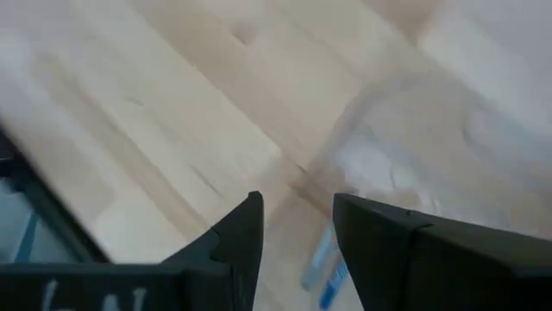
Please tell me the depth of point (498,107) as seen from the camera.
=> That's 8.4 inches.
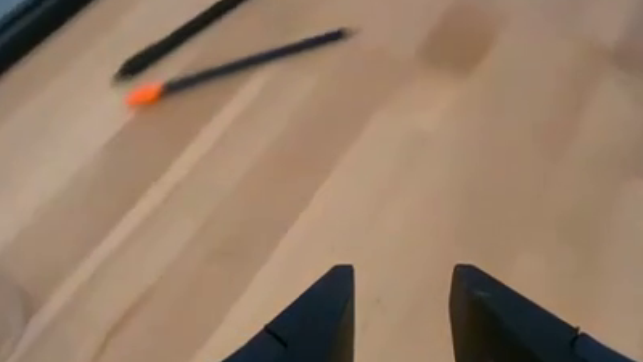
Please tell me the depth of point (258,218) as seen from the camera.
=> That's 13.8 inches.
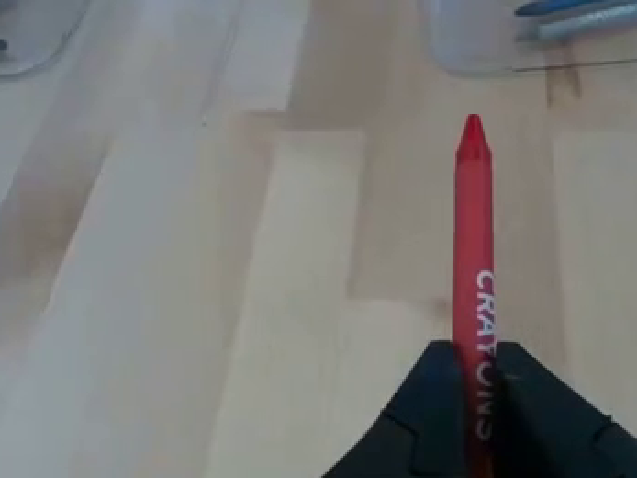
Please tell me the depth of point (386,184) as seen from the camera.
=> That's 11.7 inches.
